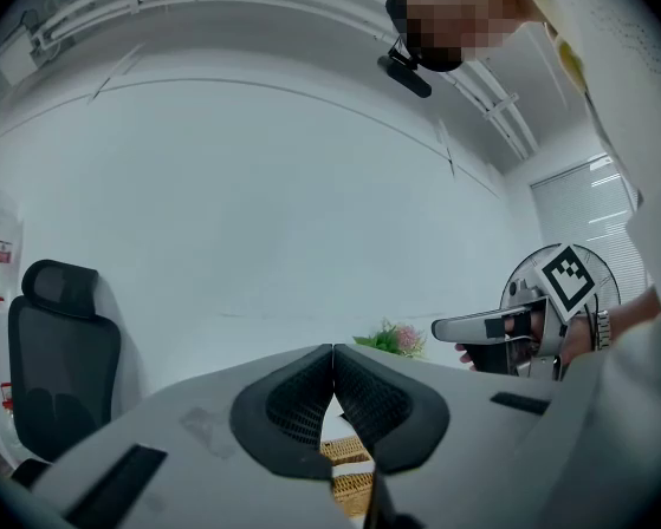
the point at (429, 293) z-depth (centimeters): 81.1
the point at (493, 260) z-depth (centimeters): 114.6
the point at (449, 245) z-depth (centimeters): 92.5
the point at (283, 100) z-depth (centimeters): 66.5
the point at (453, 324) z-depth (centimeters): 17.3
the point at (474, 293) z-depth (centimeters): 97.1
